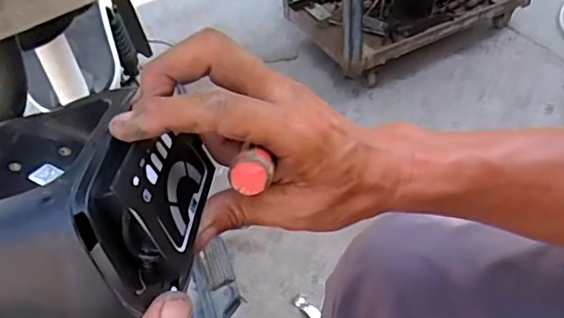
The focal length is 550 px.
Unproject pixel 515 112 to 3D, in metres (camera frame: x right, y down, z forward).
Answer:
(0.649, -0.129, 1.531)

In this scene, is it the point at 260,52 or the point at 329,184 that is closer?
the point at 329,184

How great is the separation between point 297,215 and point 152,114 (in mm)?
95

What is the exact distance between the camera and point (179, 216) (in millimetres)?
270

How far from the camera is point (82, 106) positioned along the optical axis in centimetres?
30.4

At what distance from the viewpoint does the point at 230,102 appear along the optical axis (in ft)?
0.864

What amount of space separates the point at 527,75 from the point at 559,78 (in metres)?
0.086

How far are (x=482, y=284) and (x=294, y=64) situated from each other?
140.1 centimetres

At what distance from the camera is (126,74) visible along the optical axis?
4.115 feet

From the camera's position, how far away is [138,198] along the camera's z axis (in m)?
0.244

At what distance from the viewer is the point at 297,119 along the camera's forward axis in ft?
0.907

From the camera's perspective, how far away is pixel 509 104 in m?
1.551

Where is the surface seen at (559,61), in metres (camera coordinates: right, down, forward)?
(0.804, -0.281, 1.604)

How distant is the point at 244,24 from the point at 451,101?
0.707 meters

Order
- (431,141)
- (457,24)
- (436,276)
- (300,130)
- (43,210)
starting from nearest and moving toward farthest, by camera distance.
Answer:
(43,210) < (300,130) < (431,141) < (436,276) < (457,24)

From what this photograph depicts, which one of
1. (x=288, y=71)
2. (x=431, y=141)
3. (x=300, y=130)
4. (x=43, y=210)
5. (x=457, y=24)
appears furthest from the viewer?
(x=288, y=71)

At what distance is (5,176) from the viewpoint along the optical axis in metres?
0.274

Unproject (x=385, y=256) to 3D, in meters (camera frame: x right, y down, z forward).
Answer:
(0.090, 0.085, 0.478)

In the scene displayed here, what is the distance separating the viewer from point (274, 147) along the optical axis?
275 millimetres

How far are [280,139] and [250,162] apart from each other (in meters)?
0.022

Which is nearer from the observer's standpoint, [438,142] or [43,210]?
[43,210]

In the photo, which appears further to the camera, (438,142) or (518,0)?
(518,0)

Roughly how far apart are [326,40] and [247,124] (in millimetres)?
1455
